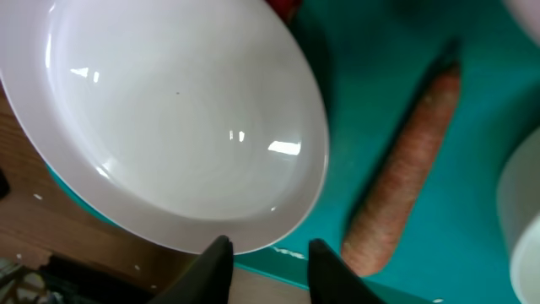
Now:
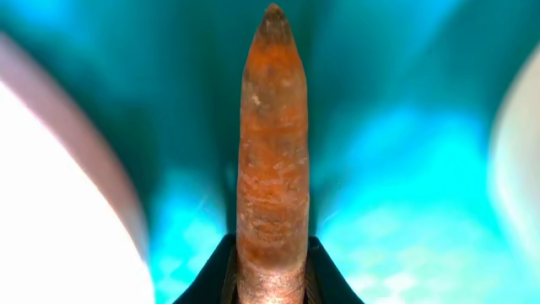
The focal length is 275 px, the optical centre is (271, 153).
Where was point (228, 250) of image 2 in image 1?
on the gripper
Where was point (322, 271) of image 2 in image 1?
on the gripper
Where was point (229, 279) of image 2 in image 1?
on the gripper
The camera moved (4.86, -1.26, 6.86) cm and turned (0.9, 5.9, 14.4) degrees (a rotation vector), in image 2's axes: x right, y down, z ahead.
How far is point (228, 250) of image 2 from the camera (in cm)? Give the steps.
Same point in image 1: it moves with the camera, so can't triangulate
Estimated depth ~ 8.0 cm
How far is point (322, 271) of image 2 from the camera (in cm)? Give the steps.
Same point in image 1: it moves with the camera, so can't triangulate
Estimated depth ~ 6.8 cm
